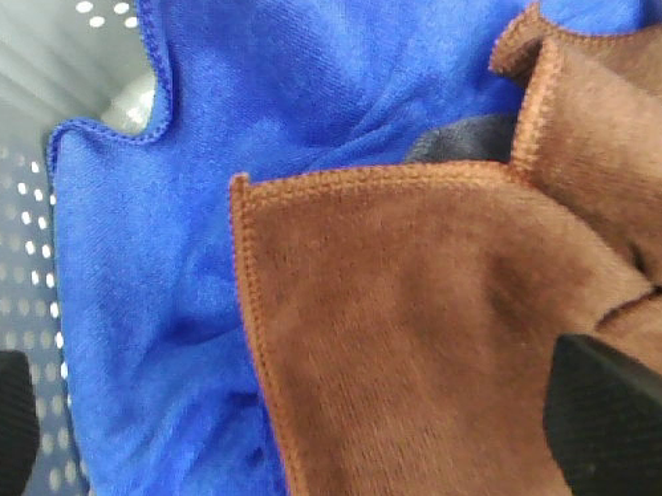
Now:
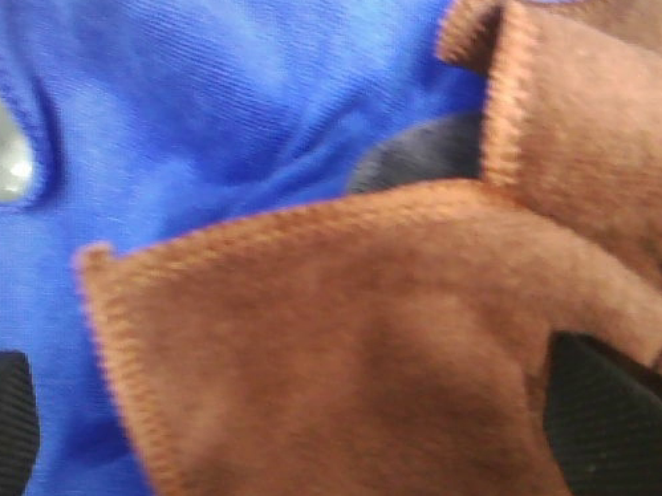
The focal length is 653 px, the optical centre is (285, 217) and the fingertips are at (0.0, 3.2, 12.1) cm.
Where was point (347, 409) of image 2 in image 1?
[388, 319]
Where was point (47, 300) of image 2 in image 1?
[153, 218]
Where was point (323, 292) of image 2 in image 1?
[383, 230]
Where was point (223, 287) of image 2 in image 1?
[318, 215]
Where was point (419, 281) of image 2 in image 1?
[452, 231]
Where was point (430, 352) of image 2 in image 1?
[453, 286]
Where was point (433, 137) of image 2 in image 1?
[476, 129]
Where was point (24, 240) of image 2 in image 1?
[139, 169]
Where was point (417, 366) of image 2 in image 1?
[441, 296]
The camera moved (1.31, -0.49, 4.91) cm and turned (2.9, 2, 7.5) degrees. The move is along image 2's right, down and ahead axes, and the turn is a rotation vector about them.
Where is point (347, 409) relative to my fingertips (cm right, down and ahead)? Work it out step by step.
In image 1: (388, 319)
Lens distortion: small
Without the rotation = (388, 319) rotated by (-2.9, -2, -7.5) degrees = (380, 339)
Shift in y = 339 - 409 = -70 px
Pixels from centre = 339 - 217 = 122 px
Depth = (focal length * move down - pixels from centre * move ahead) / shift = (653 * (-0.49) - 122 * 4.91) / (-70) = (-319.97 - 599.02) / (-70) = -918.99 / (-70) = 13.1 cm
Right of the camera = (x - centre x) * depth / focal length = (347 - 285) * 13.1 / 653 = 1.2 cm
Down from the camera = (y - centre y) * depth / focal length = (409 - 217) * 13.1 / 653 = 3.9 cm
From the fingertips = (right, down, depth) - fingertips = (1.2, 3.9, 13.1) - (0.0, 3.2, 12.1) = (1.2, 0.7, 1.0) cm
Between the fingers? maybe
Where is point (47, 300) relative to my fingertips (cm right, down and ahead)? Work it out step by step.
In image 1: (153, 218)
Lens distortion: small
Without the rotation = (153, 218) rotated by (-2.9, -2, -7.5) degrees = (132, 270)
Shift in x = 132 - 47 = 85 px
Pixels from centre = 132 - 285 = -153 px
Depth = (focal length * move right - pixels from centre * move ahead) / shift = (653 * 1.31 - (-153) * 4.91) / 85 = (855.43 - (-751.23)) / 85 = 1606.66 / 85 = 18.9 cm
Right of the camera = (x - centre x) * depth / focal length = (47 - 285) * 18.9 / 653 = -6.9 cm
Down from the camera = (y - centre y) * depth / focal length = (300 - 217) * 18.9 / 653 = 2.4 cm
From the fingertips = (right, down, depth) - fingertips = (-6.9, 2.4, 18.9) - (0.0, 3.2, 12.1) = (-6.9, -0.8, 6.8) cm
Between the fingers? no
